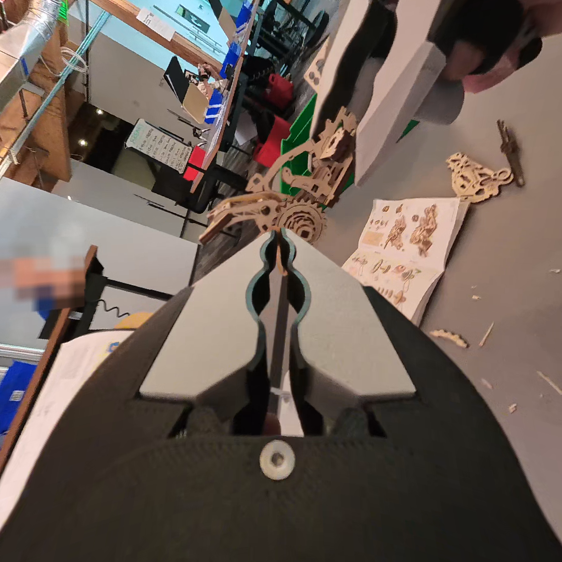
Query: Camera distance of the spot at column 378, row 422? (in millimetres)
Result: I'd estimate 61mm.
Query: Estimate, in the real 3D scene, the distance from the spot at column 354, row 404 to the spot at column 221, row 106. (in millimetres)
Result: I get 3107mm.
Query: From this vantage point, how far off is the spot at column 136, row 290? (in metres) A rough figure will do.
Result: 1.96m.
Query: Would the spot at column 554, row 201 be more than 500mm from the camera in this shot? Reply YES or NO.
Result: NO
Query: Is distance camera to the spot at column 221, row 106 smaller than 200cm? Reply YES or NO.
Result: NO
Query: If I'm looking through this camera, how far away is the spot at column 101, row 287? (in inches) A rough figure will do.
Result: Somewhere near 63in.
